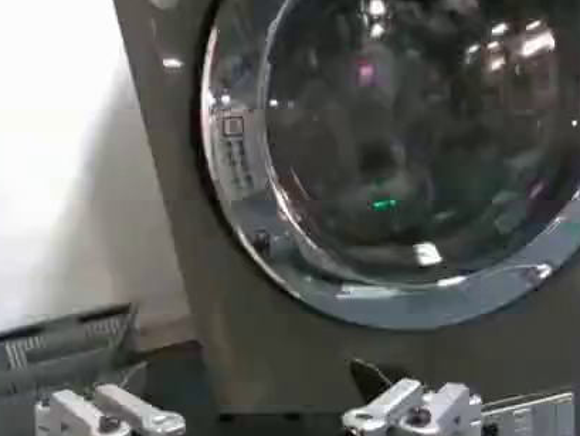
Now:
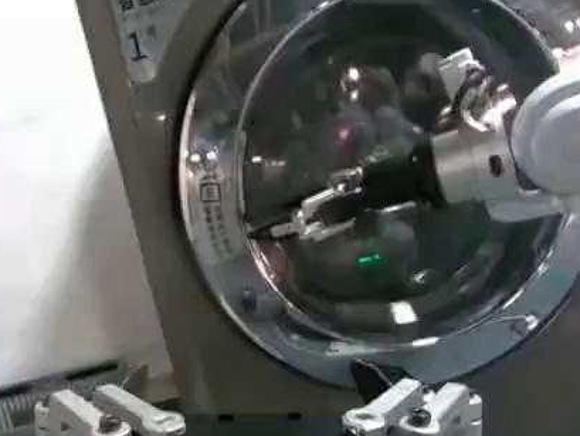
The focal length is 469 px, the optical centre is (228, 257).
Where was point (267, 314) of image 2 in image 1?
[281, 256]
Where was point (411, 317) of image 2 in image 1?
[436, 257]
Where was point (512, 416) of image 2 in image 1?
[523, 359]
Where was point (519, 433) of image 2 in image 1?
[528, 375]
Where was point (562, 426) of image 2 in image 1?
[570, 369]
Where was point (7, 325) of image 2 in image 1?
[19, 269]
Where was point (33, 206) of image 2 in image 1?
[42, 149]
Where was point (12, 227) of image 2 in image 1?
[21, 171]
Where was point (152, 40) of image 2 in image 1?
out of view
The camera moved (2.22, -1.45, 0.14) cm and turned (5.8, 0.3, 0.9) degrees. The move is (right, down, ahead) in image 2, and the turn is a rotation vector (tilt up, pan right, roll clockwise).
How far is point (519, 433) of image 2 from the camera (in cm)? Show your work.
In image 1: (528, 375)
Lens distortion: small
Corrected for the turn = (528, 375) rotated by (-5.8, -0.3, -0.9) degrees = (536, 422)
Disparity in x = 536 - 519 = 17 px
Pixels from centre = 536 - 228 = 308 px
Depth = (focal length * move right - pixels from centre * move ahead) / disparity = (469 * 2.22 - 308 * 0.14) / 17 = (1041.18 - 43.12) / 17 = 998.06 / 17 = 58.7 cm
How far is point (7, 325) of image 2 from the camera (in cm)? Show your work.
In image 1: (19, 269)
Lens distortion: small
Corrected for the turn = (19, 269) rotated by (-5.8, -0.3, -0.9) degrees = (15, 320)
Disparity in x = 15 - 7 = 8 px, too small to triangulate
Estimated depth ≈ 134.4 cm
